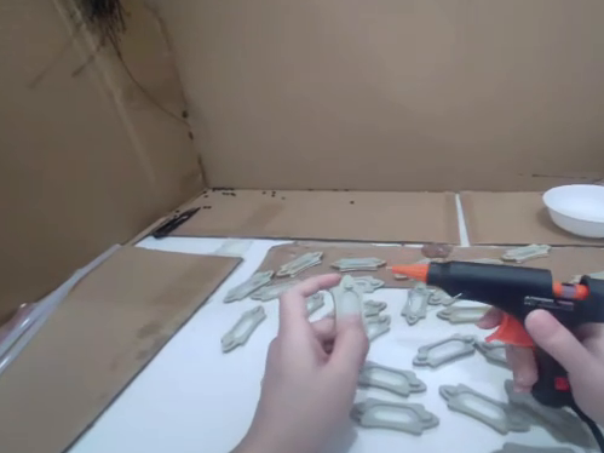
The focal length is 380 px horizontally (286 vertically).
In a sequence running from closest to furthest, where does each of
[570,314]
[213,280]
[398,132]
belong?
[570,314], [213,280], [398,132]

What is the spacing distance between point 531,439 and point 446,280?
6.36 inches

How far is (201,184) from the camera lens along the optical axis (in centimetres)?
71.9

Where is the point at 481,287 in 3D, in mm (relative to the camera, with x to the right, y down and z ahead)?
(103, 47, 211)

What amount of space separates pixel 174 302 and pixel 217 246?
4.67 inches

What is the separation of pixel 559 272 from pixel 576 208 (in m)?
0.117

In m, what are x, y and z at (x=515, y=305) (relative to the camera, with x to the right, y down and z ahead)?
(0.120, 0.059, 0.205)

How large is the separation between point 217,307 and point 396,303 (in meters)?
0.184

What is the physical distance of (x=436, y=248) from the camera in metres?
0.457

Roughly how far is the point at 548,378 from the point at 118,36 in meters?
0.610

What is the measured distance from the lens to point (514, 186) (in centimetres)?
55.4

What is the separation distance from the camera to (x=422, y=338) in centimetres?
34.3

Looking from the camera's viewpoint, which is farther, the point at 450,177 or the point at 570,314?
the point at 450,177

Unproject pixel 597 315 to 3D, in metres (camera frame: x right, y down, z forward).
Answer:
(0.157, 0.064, 0.187)

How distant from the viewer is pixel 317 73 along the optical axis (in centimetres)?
53.0

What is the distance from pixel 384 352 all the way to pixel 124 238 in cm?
43.0

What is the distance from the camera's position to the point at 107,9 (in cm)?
44.0

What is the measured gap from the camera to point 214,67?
573 millimetres

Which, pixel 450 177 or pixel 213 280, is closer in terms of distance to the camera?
pixel 213 280

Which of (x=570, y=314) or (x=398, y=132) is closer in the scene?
(x=570, y=314)

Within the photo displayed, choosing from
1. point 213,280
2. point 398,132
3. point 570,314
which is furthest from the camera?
point 398,132

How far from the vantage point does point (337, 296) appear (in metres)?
0.279

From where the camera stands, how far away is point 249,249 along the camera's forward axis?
1.730 ft
